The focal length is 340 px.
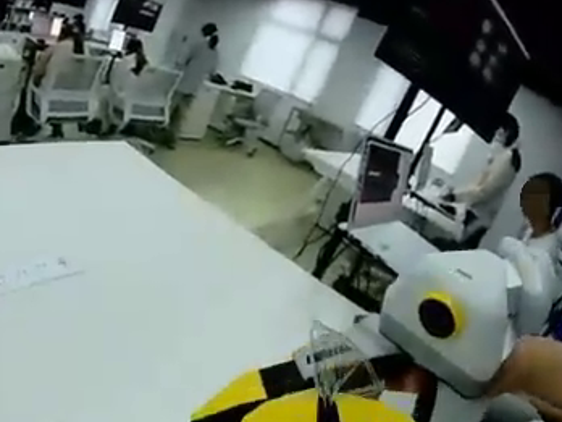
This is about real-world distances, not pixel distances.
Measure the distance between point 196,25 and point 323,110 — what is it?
3134 mm

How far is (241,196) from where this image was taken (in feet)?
10.754

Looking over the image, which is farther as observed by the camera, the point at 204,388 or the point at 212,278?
the point at 212,278

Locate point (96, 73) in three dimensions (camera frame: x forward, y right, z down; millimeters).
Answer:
(2349, -1540, -1126)

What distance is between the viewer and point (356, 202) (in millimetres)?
846

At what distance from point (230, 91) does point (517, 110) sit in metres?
3.839

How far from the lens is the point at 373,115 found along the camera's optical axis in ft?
14.969

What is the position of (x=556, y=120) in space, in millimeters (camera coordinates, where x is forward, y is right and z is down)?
(3253, 3487, -1266)

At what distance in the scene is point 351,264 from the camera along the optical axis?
2.435m

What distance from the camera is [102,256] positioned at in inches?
22.62

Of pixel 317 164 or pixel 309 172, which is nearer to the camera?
pixel 317 164

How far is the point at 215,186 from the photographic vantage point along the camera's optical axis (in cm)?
324.1

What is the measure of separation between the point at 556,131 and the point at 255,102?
4.204 m

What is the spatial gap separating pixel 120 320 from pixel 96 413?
167 mm

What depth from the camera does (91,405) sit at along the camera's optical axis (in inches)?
12.50

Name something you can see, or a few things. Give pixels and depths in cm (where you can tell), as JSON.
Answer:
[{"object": "thin white strip", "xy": [5, 282]}, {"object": "smooth white table", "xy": [96, 298], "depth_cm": 47.9}]

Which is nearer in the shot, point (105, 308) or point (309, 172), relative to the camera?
point (105, 308)

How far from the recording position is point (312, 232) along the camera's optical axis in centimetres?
305.9
